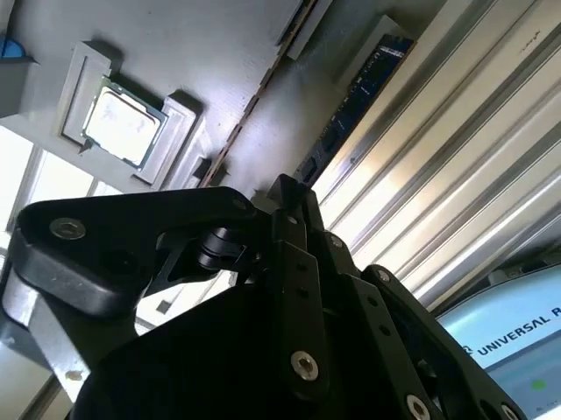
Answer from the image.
As the crow flies, the ram at column 351, row 114 to point column 304, row 192 is 4.0 centimetres.
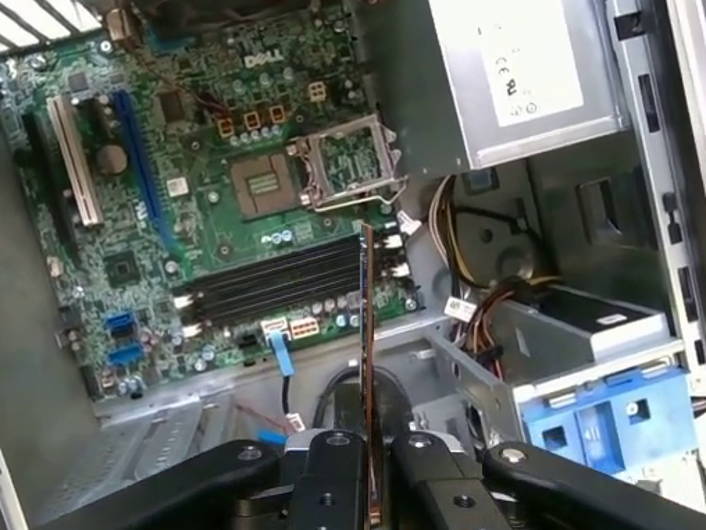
As the crow flies, point column 353, row 124 to point column 202, row 221 is 12.4 centimetres.
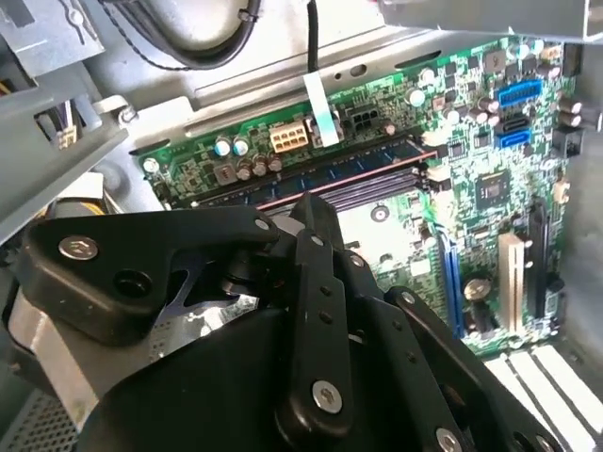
As the crow flies, point column 445, row 298 to point column 543, row 142 is 12.3 centimetres.
